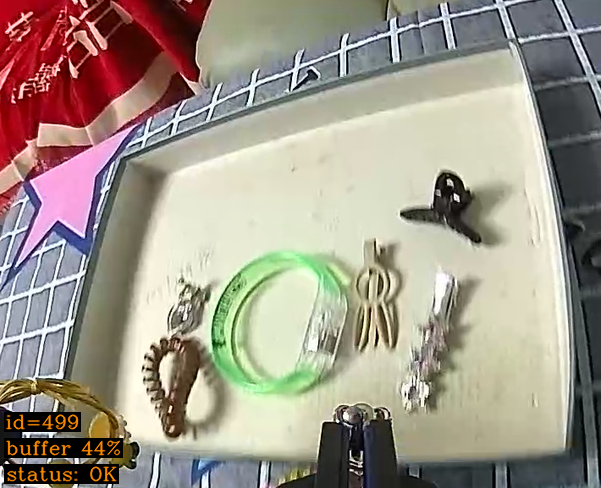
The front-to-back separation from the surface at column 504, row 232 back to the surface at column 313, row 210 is 6.4 cm.
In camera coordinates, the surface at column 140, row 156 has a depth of 38.1 cm.
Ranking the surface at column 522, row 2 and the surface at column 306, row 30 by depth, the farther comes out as the surface at column 306, row 30.
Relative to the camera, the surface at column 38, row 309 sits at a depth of 42.4 cm.
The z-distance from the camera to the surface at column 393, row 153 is 29.3 cm.
